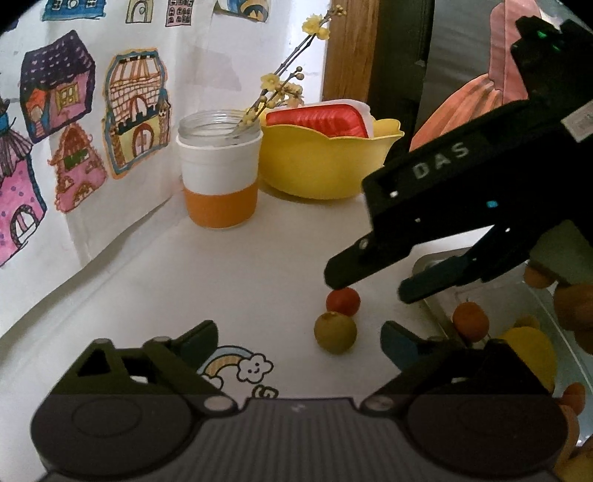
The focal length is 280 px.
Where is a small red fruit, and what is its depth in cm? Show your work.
Location: (343, 300)
Edges: (327, 297), (360, 304)
Span in pixels = sqrt((360 - 327)^2 + (304 - 297)^2) = 34 px
Actual span ≈ 2.4 cm
Distance from the camera = focal length * actual span / span in pixels = 280 * 2.4 / 34 = 19.8 cm
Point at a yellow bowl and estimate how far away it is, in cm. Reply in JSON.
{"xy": [322, 163], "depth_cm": 26.5}
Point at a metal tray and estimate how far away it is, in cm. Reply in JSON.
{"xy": [436, 302], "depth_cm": 20.6}
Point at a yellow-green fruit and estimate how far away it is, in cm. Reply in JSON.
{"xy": [335, 331], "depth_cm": 16.3}
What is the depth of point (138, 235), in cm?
22.4
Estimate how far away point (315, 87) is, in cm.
39.9
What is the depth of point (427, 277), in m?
0.16
